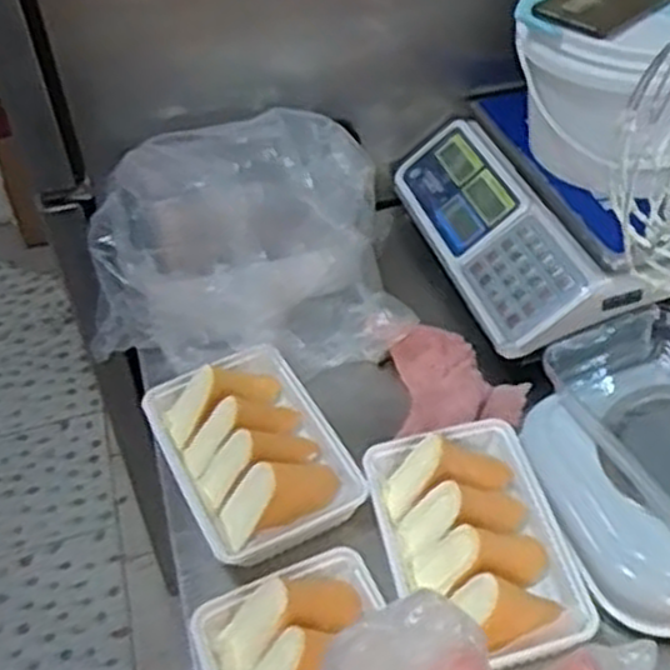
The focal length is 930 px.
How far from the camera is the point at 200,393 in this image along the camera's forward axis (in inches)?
32.44

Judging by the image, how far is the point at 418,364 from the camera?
0.851m

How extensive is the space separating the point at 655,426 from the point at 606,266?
14.8 centimetres

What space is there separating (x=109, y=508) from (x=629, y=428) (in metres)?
1.189

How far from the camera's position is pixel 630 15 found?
0.783 metres

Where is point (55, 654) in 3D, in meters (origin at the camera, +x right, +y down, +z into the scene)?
(-0.430, 0.492, 1.532)

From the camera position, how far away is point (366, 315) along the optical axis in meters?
0.878

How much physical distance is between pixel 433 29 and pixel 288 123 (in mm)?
268

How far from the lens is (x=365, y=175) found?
868mm

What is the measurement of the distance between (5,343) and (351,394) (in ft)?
4.415

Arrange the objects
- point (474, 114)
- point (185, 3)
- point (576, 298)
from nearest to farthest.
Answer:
point (576, 298)
point (474, 114)
point (185, 3)

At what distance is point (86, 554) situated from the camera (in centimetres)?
165.7

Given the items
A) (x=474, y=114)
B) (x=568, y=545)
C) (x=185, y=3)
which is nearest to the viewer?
(x=568, y=545)

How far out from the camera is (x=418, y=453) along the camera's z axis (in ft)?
2.443

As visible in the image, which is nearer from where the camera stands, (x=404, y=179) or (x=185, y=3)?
(x=404, y=179)

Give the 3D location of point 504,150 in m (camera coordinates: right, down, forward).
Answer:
(0.180, -0.197, 0.971)

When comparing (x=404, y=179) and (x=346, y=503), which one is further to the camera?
(x=404, y=179)

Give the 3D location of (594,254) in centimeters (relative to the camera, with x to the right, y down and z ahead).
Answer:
(23.5, -7.2, 82.4)

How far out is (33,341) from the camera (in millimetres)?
2039

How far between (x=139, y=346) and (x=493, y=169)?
1.306 feet

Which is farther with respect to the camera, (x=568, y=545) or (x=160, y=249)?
(x=160, y=249)

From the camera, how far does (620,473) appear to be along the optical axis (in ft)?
2.338

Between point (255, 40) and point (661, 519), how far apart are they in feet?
2.420
